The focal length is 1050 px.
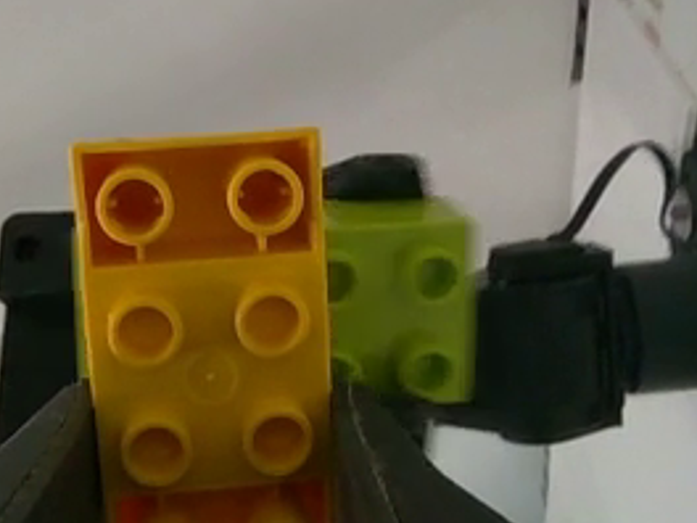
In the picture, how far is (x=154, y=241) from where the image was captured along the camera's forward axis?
13.0 cm

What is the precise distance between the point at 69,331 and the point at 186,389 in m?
0.137

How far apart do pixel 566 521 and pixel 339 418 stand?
3.004ft

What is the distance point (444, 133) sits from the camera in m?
0.793

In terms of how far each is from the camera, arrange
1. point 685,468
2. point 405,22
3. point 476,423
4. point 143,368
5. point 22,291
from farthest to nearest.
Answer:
1. point 405,22
2. point 685,468
3. point 476,423
4. point 22,291
5. point 143,368

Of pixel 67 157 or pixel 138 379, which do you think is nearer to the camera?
pixel 138 379

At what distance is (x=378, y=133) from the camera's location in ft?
2.572

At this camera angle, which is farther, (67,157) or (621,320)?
(67,157)

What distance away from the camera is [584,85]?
761 millimetres

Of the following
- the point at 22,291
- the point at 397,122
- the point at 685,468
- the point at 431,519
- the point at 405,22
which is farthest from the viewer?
the point at 397,122

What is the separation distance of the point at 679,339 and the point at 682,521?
0.222m

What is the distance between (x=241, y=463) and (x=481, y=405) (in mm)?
340

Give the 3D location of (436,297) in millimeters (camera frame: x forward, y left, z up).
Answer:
(223, -18, -8)

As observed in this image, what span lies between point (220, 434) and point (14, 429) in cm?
14.0

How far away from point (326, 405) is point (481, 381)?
0.335 meters

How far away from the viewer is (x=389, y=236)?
0.704ft

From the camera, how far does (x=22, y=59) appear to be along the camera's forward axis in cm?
69.9

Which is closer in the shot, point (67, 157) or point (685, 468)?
point (685, 468)

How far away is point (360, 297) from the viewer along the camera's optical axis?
0.219 m

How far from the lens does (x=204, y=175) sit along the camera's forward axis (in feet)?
0.427

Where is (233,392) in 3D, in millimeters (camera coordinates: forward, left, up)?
(130, 15, -16)

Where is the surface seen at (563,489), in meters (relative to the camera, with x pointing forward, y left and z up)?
(0.992, -0.199, -0.213)

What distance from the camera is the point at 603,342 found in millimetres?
459
